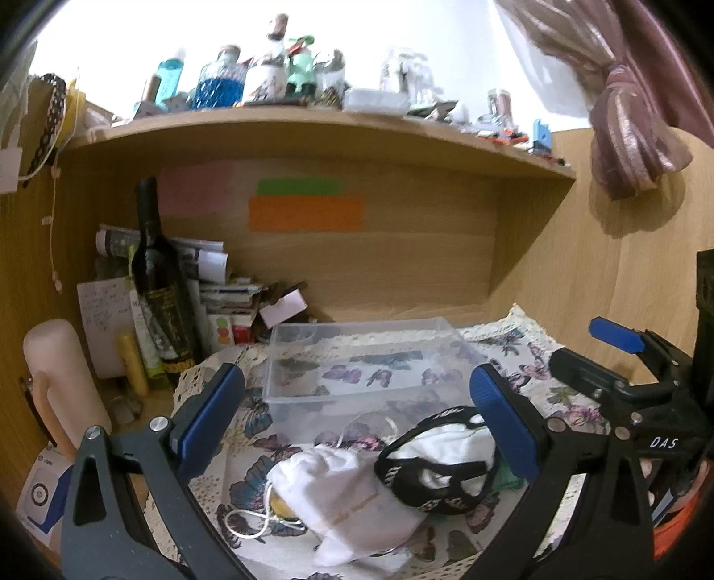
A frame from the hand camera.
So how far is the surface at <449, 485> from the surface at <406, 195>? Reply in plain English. 17.6 inches
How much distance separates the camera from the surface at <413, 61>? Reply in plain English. That's 13.9 inches.
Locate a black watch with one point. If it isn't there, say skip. skip
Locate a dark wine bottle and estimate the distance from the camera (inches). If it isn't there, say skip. <161, 286>, 9.8 inches
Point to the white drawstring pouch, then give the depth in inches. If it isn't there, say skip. <339, 495>, 5.7 inches
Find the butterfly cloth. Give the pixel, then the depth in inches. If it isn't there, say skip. <527, 348>, 16.4 inches
